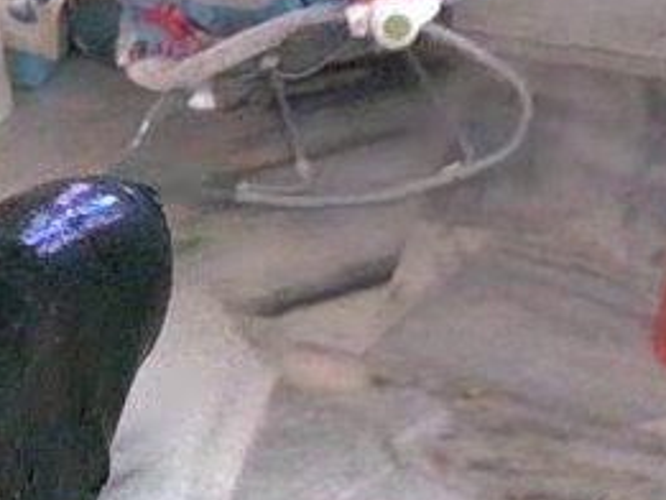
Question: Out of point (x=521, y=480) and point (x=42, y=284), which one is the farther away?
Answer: point (x=521, y=480)

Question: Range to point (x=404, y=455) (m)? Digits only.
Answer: 1.13

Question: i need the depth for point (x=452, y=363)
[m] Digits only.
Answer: 1.24

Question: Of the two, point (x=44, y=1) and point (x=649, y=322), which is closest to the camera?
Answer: point (x=649, y=322)

